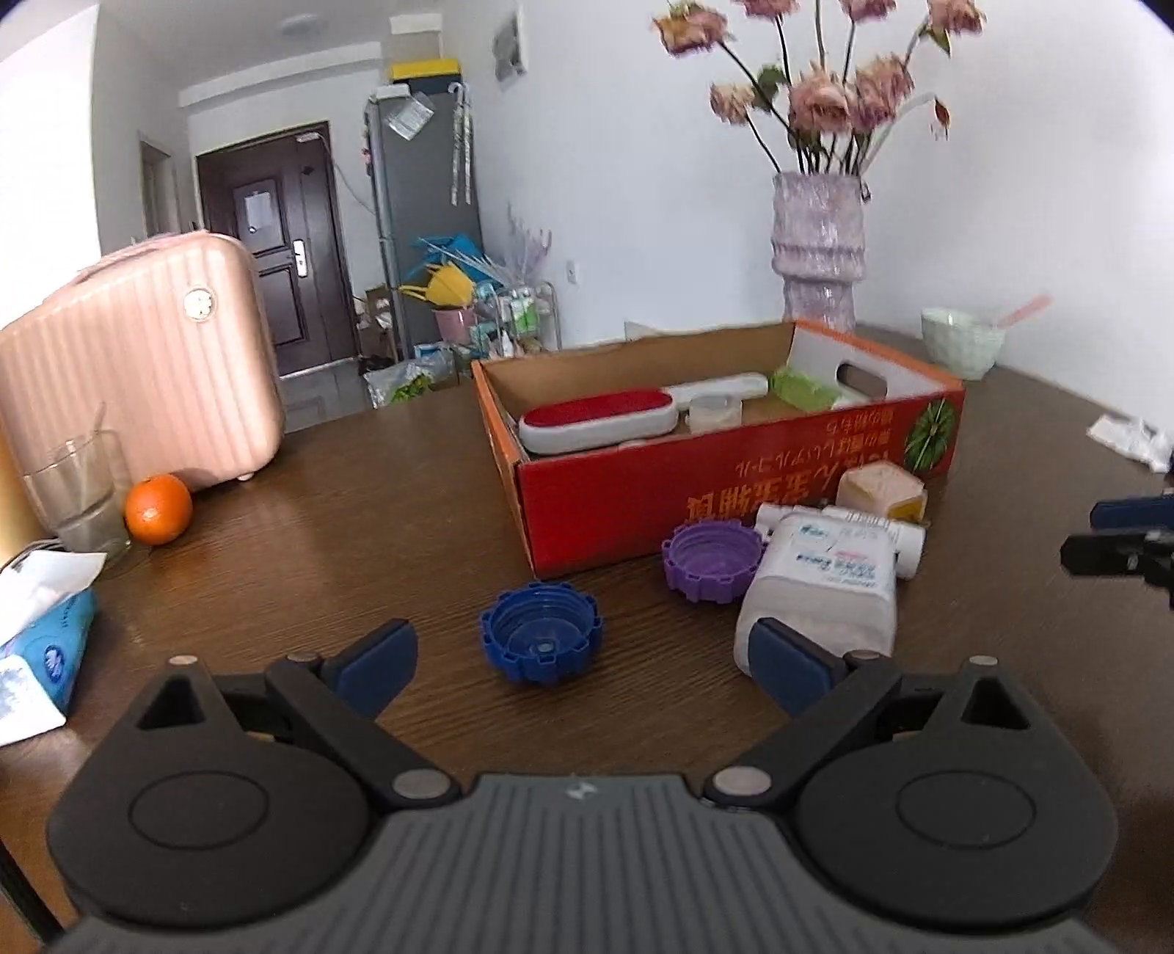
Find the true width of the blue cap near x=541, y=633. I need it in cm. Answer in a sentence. I'd say 5.3 centimeters.
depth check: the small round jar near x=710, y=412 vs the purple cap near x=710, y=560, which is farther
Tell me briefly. Looks like the small round jar.
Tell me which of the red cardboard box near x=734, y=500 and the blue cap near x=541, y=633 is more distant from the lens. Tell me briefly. Farther: the red cardboard box
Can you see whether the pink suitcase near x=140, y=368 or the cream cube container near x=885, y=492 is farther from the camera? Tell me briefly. The pink suitcase, by depth.
